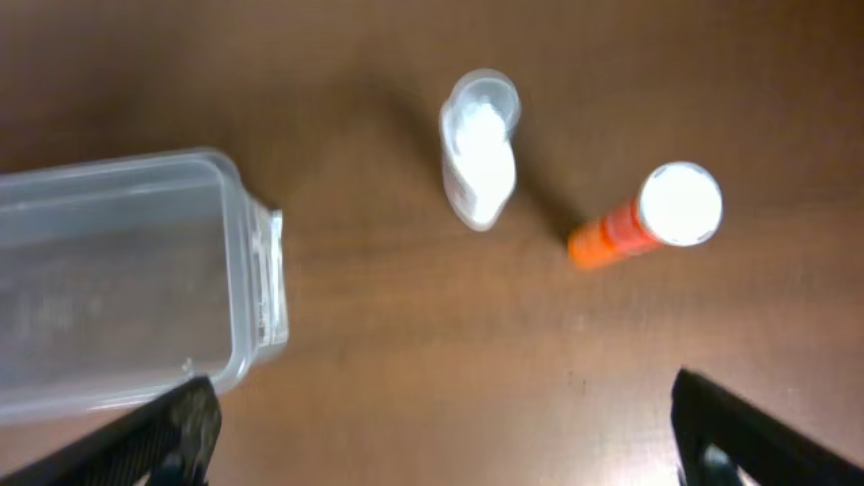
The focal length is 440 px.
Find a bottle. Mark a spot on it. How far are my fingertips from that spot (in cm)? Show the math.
Where the fingertips would meet: at (427, 402), depth ≈ 9.5 cm
Bottle: at (478, 120), depth ≈ 20.3 cm
Ahead = object depth - fingertip depth = 20.3 - 9.5 = 10.8 cm
Right of the fingertips ≈ 2.4 cm
Down from the fingertips ≈ -9.1 cm
Distance = √(ahead² + right² + down²) = √(10.8² + 2.4² + (-9.1)²) = 14.3 cm
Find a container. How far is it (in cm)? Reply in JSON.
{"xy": [142, 285], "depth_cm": 33.5}
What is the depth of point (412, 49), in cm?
36.0
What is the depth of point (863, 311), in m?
0.31
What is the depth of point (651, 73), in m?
0.35
